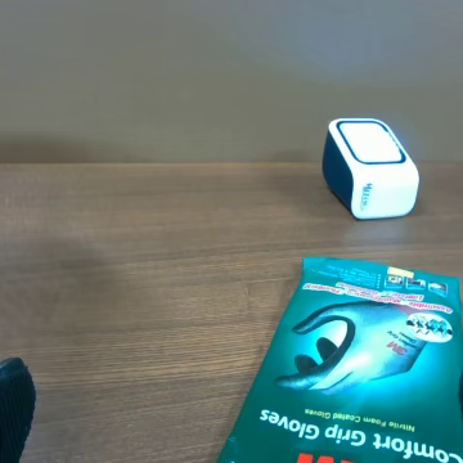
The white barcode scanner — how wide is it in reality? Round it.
That'd be about 4 inches.

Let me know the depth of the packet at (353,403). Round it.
10 inches.

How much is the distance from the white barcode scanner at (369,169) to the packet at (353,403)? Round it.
approx 12 inches

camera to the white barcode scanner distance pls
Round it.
Looks like 19 inches.

